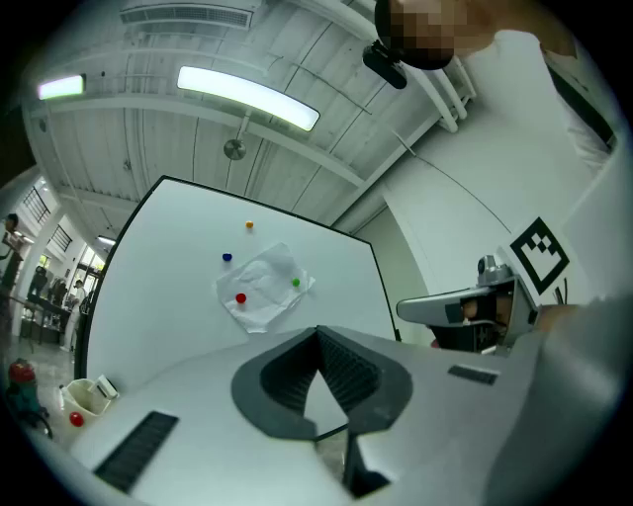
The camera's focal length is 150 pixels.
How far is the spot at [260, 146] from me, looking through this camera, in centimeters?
135.5 centimeters
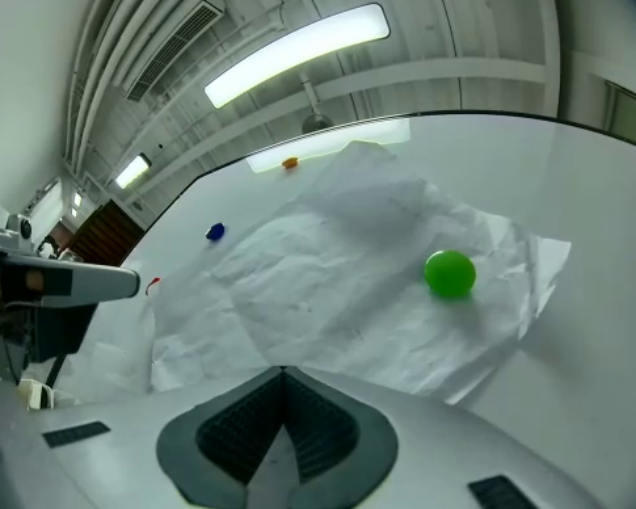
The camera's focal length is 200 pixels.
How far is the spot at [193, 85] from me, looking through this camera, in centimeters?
120.1 centimeters
